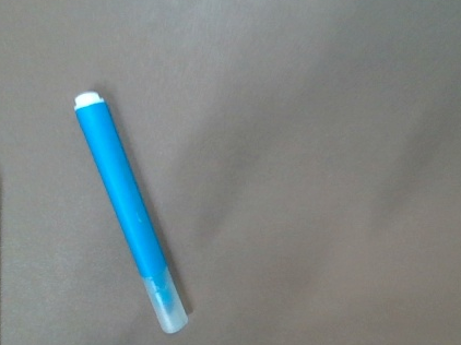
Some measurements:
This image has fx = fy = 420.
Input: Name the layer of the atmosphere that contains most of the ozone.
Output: The stratosphere
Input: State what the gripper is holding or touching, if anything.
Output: No gripper is visible, and nothing appears to be held or touched.
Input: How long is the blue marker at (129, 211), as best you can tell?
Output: Roughly 13 centimetres
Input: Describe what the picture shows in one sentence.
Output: A blue marker with a translucent cap lies on a plain grey-brown surface with soft shadows across it.
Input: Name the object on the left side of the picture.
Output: A blue marker
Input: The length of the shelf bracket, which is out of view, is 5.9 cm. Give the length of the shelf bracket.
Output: 5.9 cm
